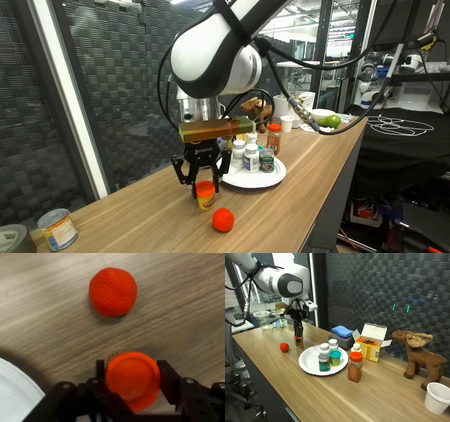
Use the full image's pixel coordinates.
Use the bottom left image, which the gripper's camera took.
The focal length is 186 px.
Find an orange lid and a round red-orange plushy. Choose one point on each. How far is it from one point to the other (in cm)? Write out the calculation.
Orange lid: pixel (133, 380), depth ≈ 15.6 cm
Round red-orange plushy: pixel (112, 292), depth ≈ 15.5 cm
Gap in the image plane ≈ 7.6 cm
Depth gap = 15.6 − 15.5 = 0.1 cm
Total distance = √(gap in the image plane² + depth gap²) = √(7.6² + 0.1²) = 7.6 cm
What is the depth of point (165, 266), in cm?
19.6
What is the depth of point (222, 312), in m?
0.206
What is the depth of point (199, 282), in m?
0.200
